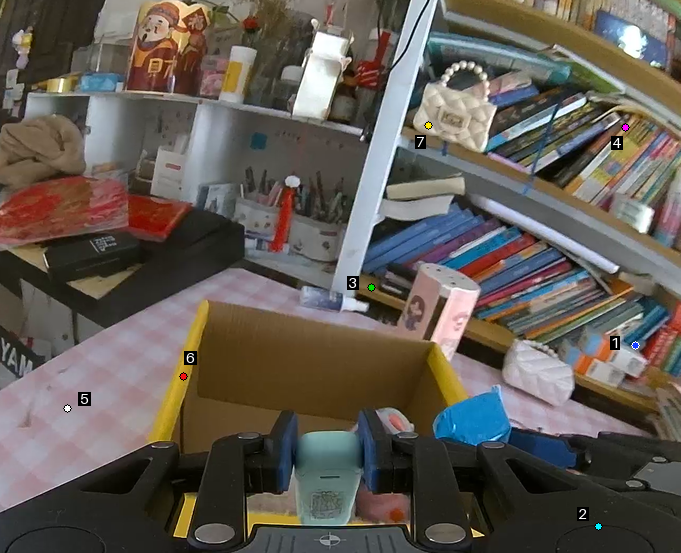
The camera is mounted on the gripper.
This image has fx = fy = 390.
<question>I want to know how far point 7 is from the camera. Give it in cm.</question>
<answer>59.0</answer>
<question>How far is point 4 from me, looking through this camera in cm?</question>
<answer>54.4</answer>
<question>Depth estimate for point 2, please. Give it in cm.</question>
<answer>4.9</answer>
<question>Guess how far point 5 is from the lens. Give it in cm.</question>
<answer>30.1</answer>
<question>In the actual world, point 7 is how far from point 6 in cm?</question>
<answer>52.4</answer>
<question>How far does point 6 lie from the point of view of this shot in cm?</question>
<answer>24.9</answer>
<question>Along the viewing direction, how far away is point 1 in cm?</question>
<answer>62.5</answer>
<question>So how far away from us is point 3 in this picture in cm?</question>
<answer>70.9</answer>
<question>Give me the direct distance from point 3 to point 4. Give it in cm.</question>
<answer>57.7</answer>
